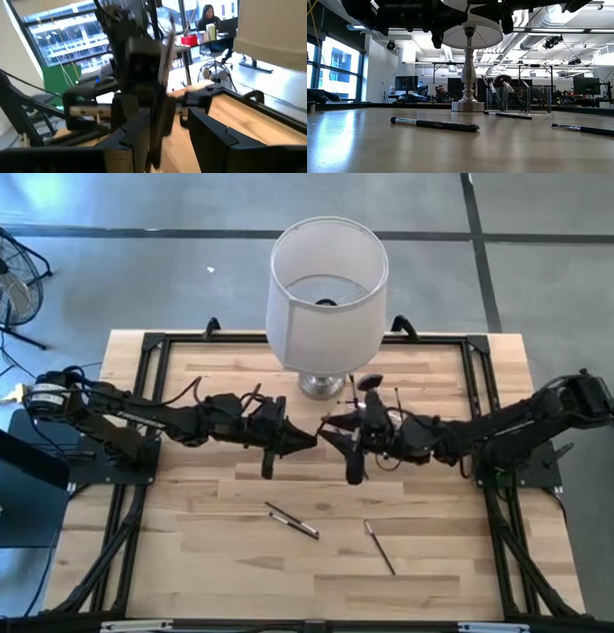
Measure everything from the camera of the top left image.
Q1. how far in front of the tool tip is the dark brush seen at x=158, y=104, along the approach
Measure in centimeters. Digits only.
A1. 6.1

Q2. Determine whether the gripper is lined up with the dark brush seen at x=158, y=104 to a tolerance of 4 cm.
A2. yes

